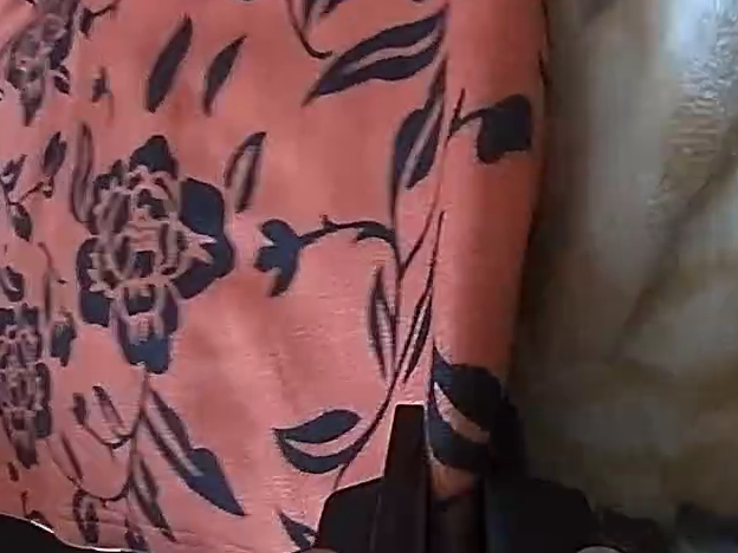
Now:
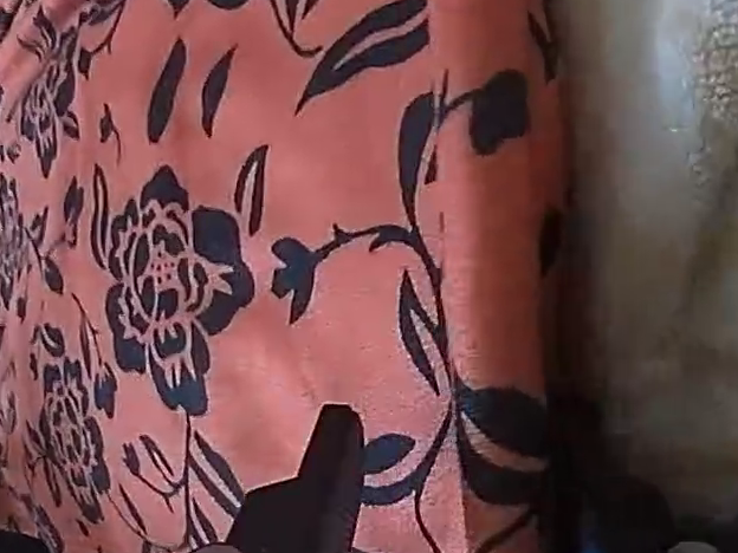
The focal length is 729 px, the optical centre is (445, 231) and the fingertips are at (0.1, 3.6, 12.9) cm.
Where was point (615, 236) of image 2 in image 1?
[576, 259]
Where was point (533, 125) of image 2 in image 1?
[532, 147]
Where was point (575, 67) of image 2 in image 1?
[564, 110]
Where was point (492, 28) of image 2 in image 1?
[507, 60]
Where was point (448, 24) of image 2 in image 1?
[467, 50]
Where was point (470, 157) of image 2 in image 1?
[474, 164]
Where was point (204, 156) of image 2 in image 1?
[199, 132]
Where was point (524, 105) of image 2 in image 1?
[528, 128]
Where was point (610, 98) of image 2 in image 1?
[590, 142]
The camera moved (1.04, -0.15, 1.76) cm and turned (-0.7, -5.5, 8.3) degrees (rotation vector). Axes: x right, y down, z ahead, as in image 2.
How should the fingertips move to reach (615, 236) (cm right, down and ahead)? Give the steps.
Match in image 1: (576, 259)
Lens distortion: small
Corrected for the turn = (576, 259) rotated by (0.7, 5.5, -8.3) degrees = (652, 226)
Shift in x = 652 - 615 = 37 px
Pixels from centre = 652 - 445 = 207 px
Depth = (focal length × move right - pixels from centre × move ahead) / shift = (729 × 1.04 - 207 × 1.76) / 37 = (758.16 - 364.32) / 37 = 393.84 / 37 = 10.6 cm
Right of the camera = (x - centre x) × depth / focal length = (615 - 445) × 10.6 / 729 = 2.5 cm
Down from the camera = (y - centre y) × depth / focal length = (236 - 231) × 10.6 / 729 = 0.1 cm
Offset = (right, down, depth) - fingertips = (2.5, 0.1, 10.6) - (0.1, 3.6, 12.9) = (2.4, -3.5, -2.3) cm
Between the fingers? no
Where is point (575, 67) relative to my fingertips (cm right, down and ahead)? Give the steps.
Match in image 1: (564, 110)
Lens distortion: small
Corrected for the turn = (564, 110) rotated by (0.7, 5.5, -8.3) degrees = (617, 77)
Shift in x = 617 - 575 = 42 px
Pixels from centre = 617 - 445 = 172 px
Depth = (focal length × move right - pixels from centre × move ahead) / shift = (729 × 1.04 - 172 × 1.76) / 42 = (758.16 - 302.72) / 42 = 455.44 / 42 = 10.8 cm
Right of the camera = (x - centre x) × depth / focal length = (575 - 445) × 10.8 / 729 = 1.9 cm
Down from the camera = (y - centre y) × depth / focal length = (67 - 231) × 10.8 / 729 = -2.4 cm
Offset = (right, down, depth) - fingertips = (1.9, -2.4, 10.8) - (0.1, 3.6, 12.9) = (1.8, -6.0, -2.1) cm
Between the fingers? no
